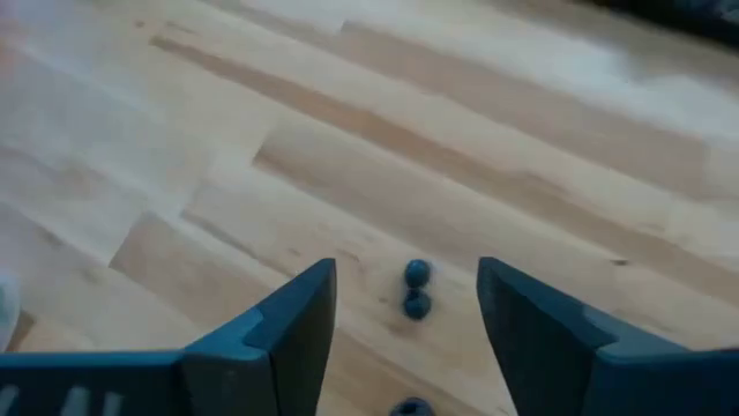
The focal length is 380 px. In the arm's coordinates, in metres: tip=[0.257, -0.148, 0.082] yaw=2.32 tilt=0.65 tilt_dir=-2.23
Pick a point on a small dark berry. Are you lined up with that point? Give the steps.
Small dark berry: at (417, 304)
Going straight down, the gripper lands at: (418, 293)
Error right in the picture ≈ 0.000 m
Error up in the picture ≈ -0.006 m
Picture right, in the arm's axes = (cos(yaw), sin(yaw)) = (cos(2.32), sin(2.32)) = (-0.681, 0.732)
Picture up, in the arm's axes = (-sin(yaw), cos(yaw)) = (-0.732, -0.681)
Move = error right · picture right + error up · picture up = 0.000 · (-0.681, 0.732) + (-0.006) · (-0.732, -0.681) = (0.004, 0.004) m
Goal = tip + move = (0.257, -0.148) + (0.004, 0.004) = (0.261, -0.144) m
Length of the move = √(0.004² + 0.004²) = 0.006 m
Lined up (within 0.02 m)? 0.006 < 0.02, so yes
